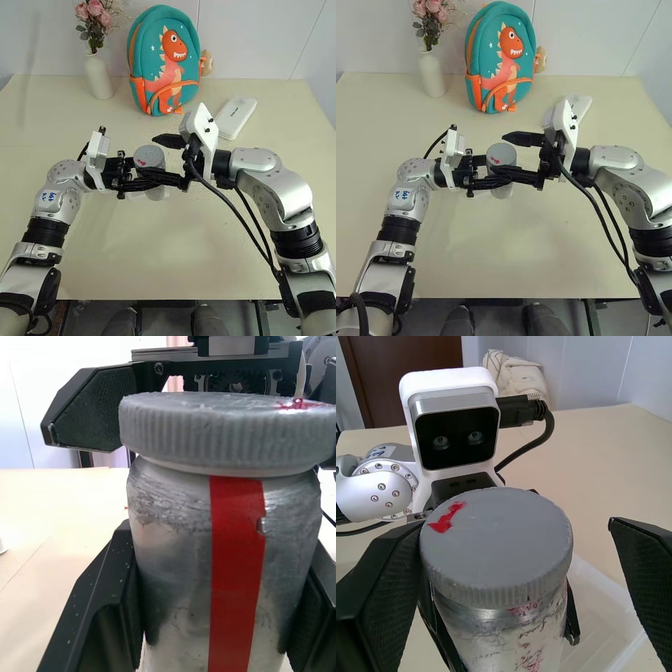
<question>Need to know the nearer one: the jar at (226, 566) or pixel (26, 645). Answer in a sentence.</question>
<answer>Between the jar at (226, 566) and pixel (26, 645), the one closer to the camera is the jar at (226, 566).</answer>
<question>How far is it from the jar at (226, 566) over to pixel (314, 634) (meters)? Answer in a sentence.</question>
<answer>The straight-line distance between the jar at (226, 566) and pixel (314, 634) is 0.026 m.</answer>
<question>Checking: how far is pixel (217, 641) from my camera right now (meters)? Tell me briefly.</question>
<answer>The camera's distance to pixel (217, 641) comes out to 0.062 m.</answer>
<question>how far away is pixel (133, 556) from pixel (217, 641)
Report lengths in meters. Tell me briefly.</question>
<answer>The distance from pixel (217, 641) to pixel (133, 556) is 0.028 m.</answer>
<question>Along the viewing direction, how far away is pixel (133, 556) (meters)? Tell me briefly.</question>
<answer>Pixel (133, 556) lies at roughly 0.068 m from the camera.</answer>
